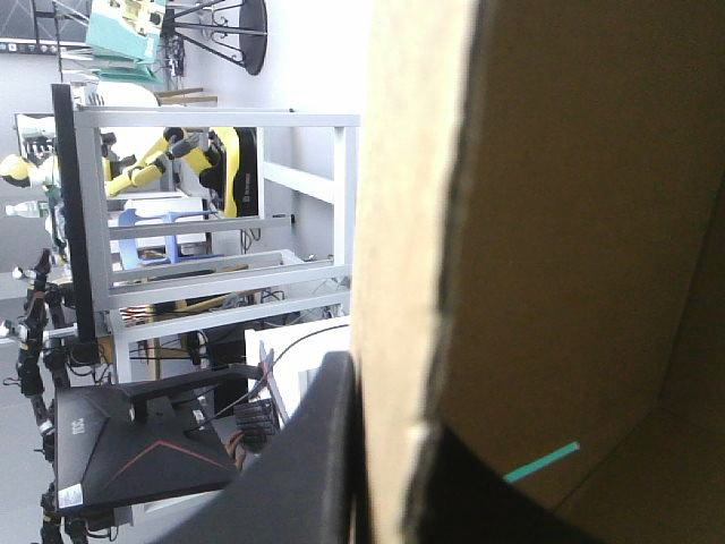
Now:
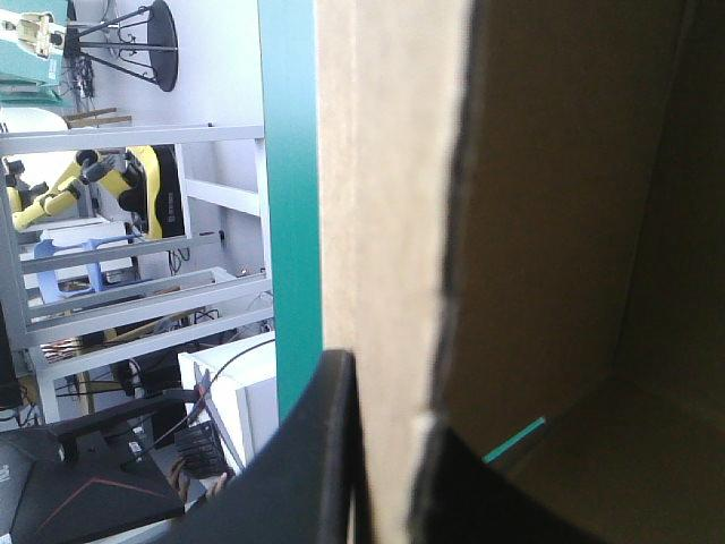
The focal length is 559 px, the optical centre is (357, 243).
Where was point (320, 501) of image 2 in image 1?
on the gripper
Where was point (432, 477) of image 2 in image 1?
on the gripper
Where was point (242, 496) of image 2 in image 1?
on the gripper
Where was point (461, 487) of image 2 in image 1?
on the gripper
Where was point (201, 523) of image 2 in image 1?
on the gripper
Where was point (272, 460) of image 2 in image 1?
on the gripper
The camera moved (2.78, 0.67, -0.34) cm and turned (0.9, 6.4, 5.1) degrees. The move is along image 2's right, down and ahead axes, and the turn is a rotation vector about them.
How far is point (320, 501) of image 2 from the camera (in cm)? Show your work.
Same point in image 1: it moves with the camera, so can't triangulate
Depth ≈ 6.6 cm
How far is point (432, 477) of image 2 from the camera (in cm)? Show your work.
Same point in image 1: it moves with the camera, so can't triangulate
Depth ≈ 7.1 cm
